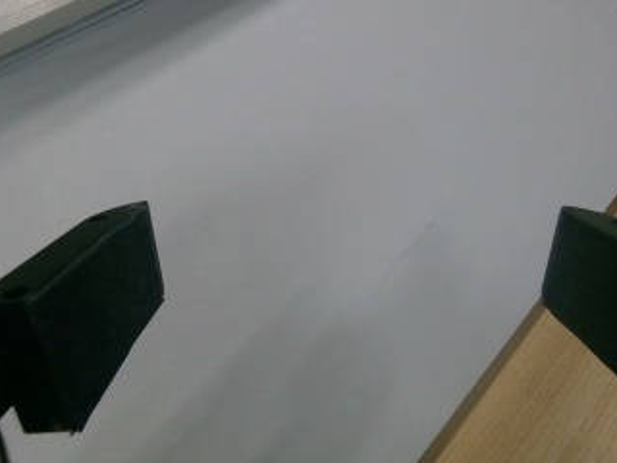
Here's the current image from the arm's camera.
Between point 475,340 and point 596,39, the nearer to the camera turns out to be point 475,340.
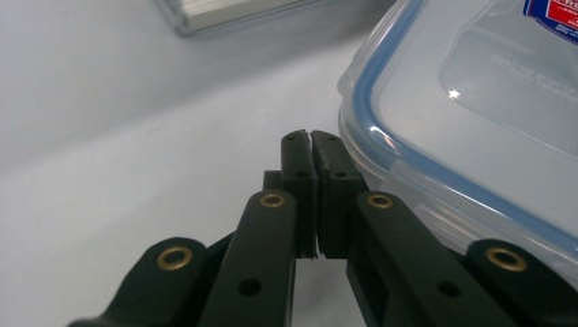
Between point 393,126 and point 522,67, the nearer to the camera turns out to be point 393,126.
